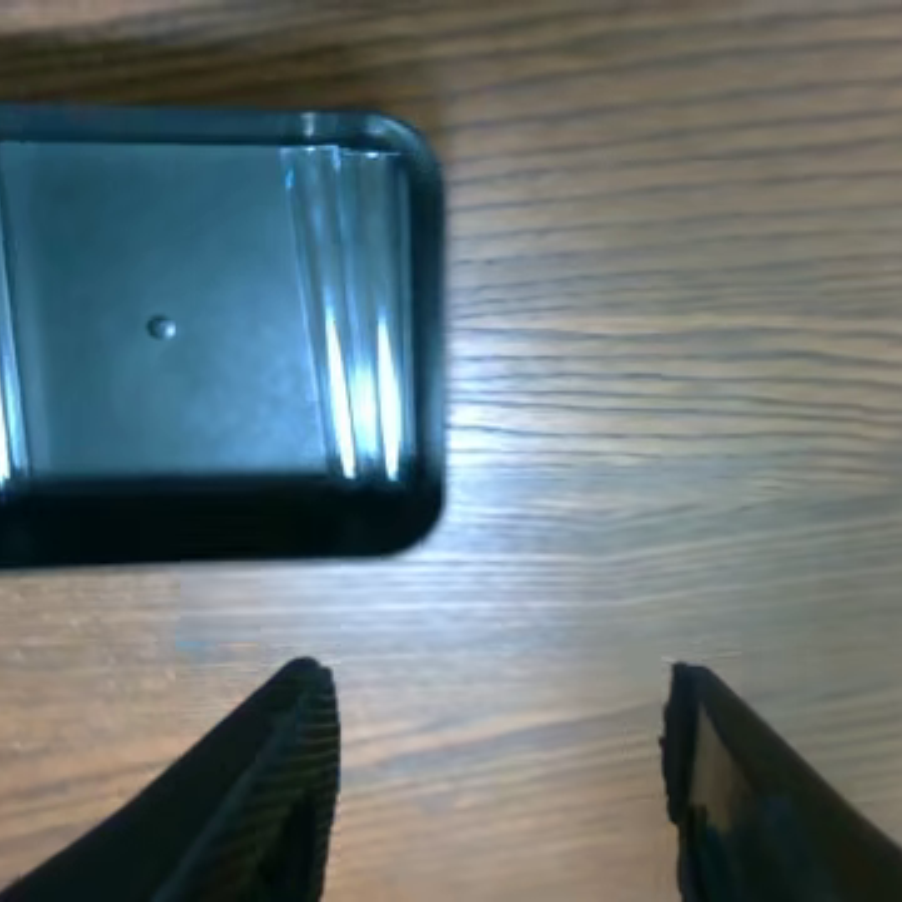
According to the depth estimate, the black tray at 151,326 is 26.6 centimetres from the camera.
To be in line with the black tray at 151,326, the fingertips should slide 11.6 centimetres to the left.
